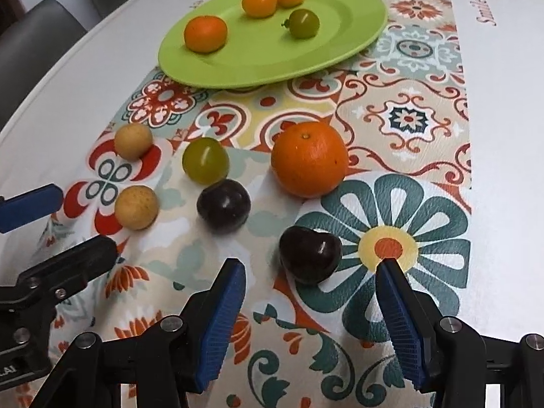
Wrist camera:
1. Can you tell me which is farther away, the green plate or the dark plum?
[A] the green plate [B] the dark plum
A
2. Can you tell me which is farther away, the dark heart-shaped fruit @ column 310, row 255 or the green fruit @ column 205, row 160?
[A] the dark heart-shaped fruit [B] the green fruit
B
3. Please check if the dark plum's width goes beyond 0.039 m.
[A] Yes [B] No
B
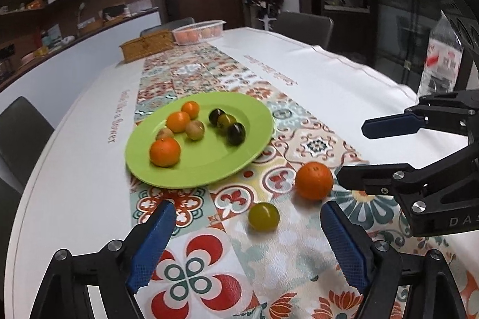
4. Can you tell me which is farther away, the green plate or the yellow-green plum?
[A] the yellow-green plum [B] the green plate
B
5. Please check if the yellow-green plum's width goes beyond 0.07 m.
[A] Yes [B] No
B
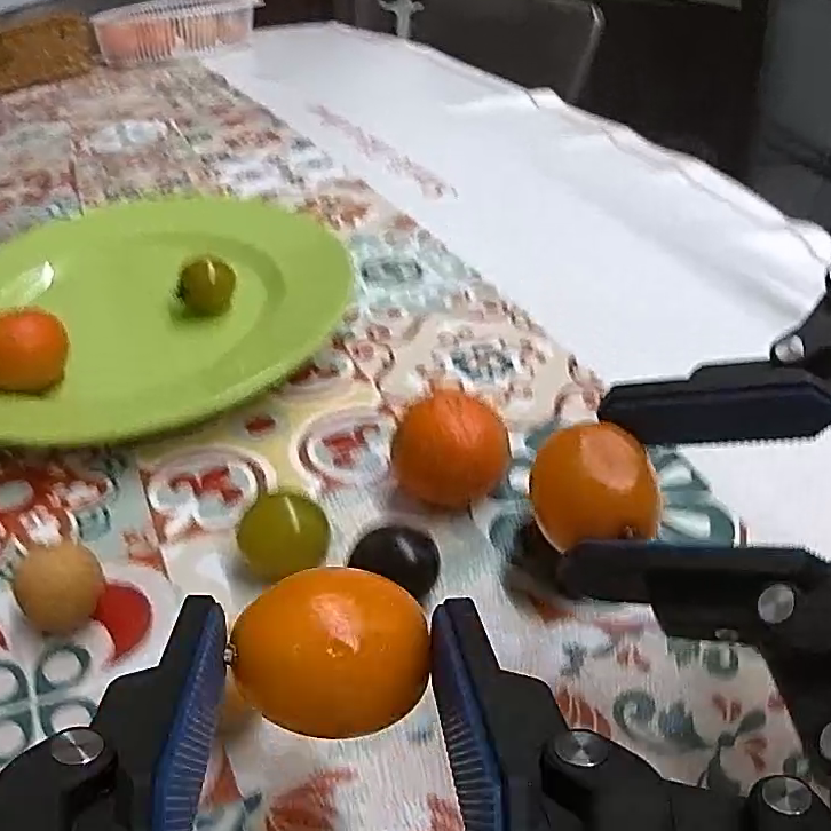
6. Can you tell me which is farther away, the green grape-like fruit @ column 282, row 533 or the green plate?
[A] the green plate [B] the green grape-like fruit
A
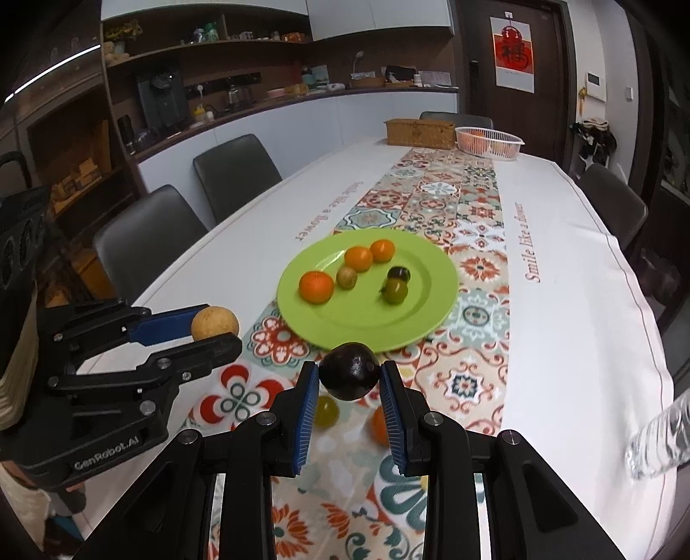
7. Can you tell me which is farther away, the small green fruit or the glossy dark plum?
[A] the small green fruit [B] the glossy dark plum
A
